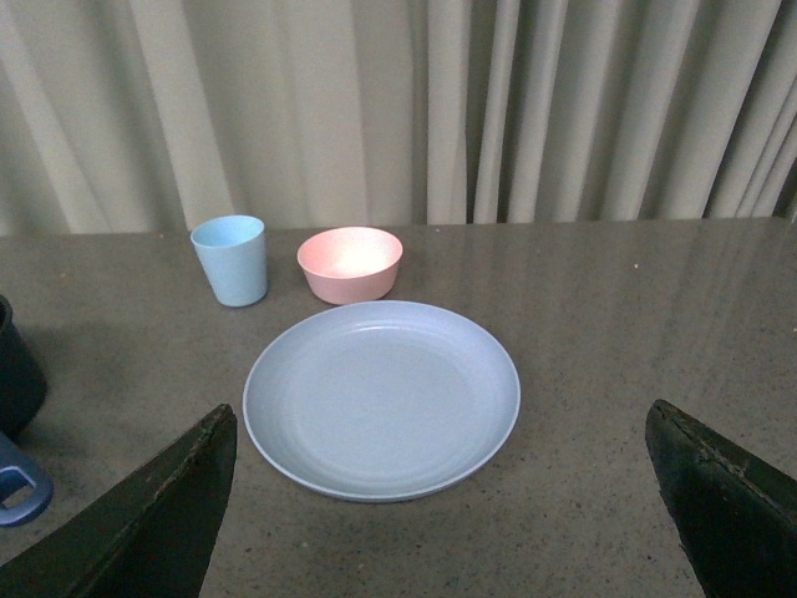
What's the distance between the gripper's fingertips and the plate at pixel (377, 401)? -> 324 mm.
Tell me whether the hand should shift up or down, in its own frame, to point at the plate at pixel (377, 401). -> Down.
